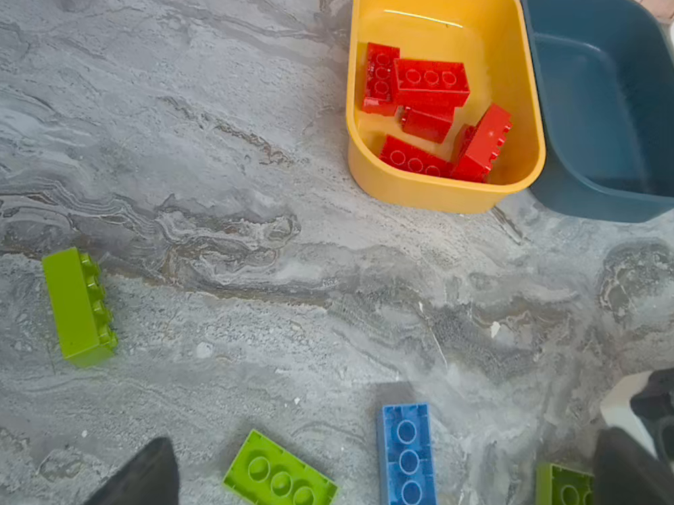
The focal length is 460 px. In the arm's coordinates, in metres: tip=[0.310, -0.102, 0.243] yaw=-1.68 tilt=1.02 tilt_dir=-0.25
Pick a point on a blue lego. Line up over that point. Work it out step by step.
Blue lego: at (401, 420)
Where the gripper would land: (309, 471)
Gap right in the image ≈ 0.057 m
Gap up in the image ≈ 0.027 m
Image right, in the arm's axes = (cos(yaw), sin(yaw)) = (cos(-1.68), sin(-1.68)) = (-0.109, -0.994)
Image up, in the arm's axes = (-sin(yaw), cos(yaw)) = (0.994, -0.109)
Move = gap right * image right + gap up * image up = 0.057 * (-0.109, -0.994) + 0.027 * (0.994, -0.109) = (0.021, -0.060) m
New position = tip + move = (0.310, -0.102) + (0.021, -0.060) = (0.331, -0.162) m
Distance to move = sqrt(0.021^2 + (-0.060)^2) = 0.064 m
Lined up before moving (within 0.02 m)? 0.064 >= 0.02, so no
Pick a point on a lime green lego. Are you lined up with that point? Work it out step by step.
Lime green lego: at (77, 294)
Where the gripper would land: (309, 471)
Gap right in the image ≈ -0.149 m
Gap up in the image ≈ 0.087 m
Image right, in the arm's axes = (cos(yaw), sin(yaw)) = (cos(-1.68), sin(-1.68)) = (-0.109, -0.994)
Image up, in the arm's axes = (-sin(yaw), cos(yaw)) = (0.994, -0.109)
Move = gap right * image right + gap up * image up = -0.149 * (-0.109, -0.994) + 0.087 * (0.994, -0.109) = (0.103, 0.139) m
New position = tip + move = (0.310, -0.102) + (0.103, 0.139) = (0.413, 0.037) m
Distance to move = sqrt(0.103^2 + 0.139^2) = 0.173 m
Lined up (within 0.02 m)? 0.173 >= 0.02, so no
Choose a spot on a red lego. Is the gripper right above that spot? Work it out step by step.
Red lego: at (428, 82)
Where the gripper would land: (309, 471)
Gap right in the image ≈ 0.072 m
Gap up in the image ≈ 0.263 m
Image right, in the arm's axes = (cos(yaw), sin(yaw)) = (cos(-1.68), sin(-1.68)) = (-0.109, -0.994)
Image up, in the arm's axes = (-sin(yaw), cos(yaw)) = (0.994, -0.109)
Move = gap right * image right + gap up * image up = 0.072 * (-0.109, -0.994) + 0.263 * (0.994, -0.109) = (0.254, -0.100) m
New position = tip + move = (0.310, -0.102) + (0.254, -0.100) = (0.564, -0.202) m
Distance to move = sqrt(0.254^2 + (-0.100)^2) = 0.273 m
Lined up (within 0.02 m)? 0.273 >= 0.02, so no
